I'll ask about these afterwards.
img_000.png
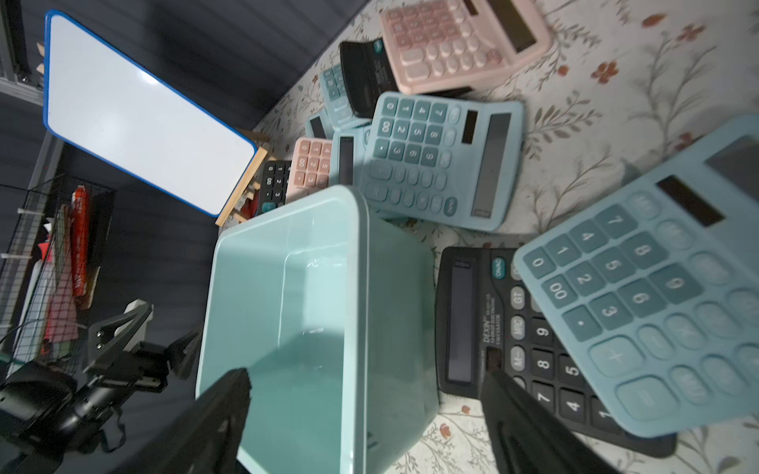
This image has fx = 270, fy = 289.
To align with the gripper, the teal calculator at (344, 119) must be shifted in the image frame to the right.
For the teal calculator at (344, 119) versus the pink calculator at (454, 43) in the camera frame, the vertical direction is down.
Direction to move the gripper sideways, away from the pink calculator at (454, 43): left.
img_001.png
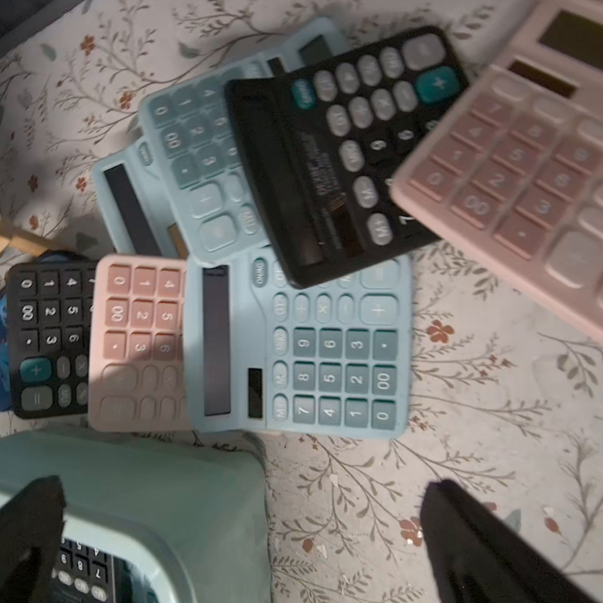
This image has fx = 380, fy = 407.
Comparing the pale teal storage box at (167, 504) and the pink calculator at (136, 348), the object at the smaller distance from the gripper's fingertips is the pale teal storage box.
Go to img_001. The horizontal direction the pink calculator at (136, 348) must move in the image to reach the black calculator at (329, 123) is right.
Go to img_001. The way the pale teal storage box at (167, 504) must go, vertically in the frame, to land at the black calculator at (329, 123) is up.
